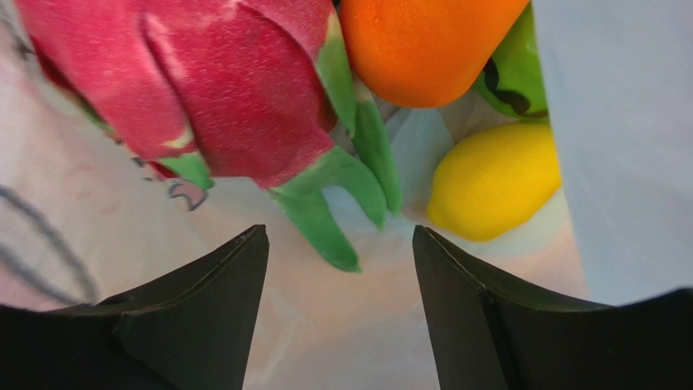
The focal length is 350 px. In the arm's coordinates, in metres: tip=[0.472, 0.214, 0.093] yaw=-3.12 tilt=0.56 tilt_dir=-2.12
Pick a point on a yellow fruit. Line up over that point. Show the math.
Yellow fruit: at (496, 179)
Spot straight below the gripper: (305, 178)
Gap right in the image ≈ 0.103 m
Gap up in the image ≈ 0.002 m
Image right, in the arm's axes = (cos(yaw), sin(yaw)) = (cos(-3.12), sin(-3.12)) = (-1.000, -0.022)
Image up, in the arm's axes = (-sin(yaw), cos(yaw)) = (0.022, -1.000)
Move = gap right × image right + gap up × image up = 0.103 × (-1.000, -0.022) + 0.002 × (0.022, -1.000) = (-0.103, -0.004) m
New position = tip + move = (0.472, 0.214) + (-0.103, -0.004) = (0.369, 0.210) m
Length of the move = √((-0.103)² + (-0.004)²) = 0.103 m
Already lined up (within 0.02 m)? 0.103 ≥ 0.02, so no
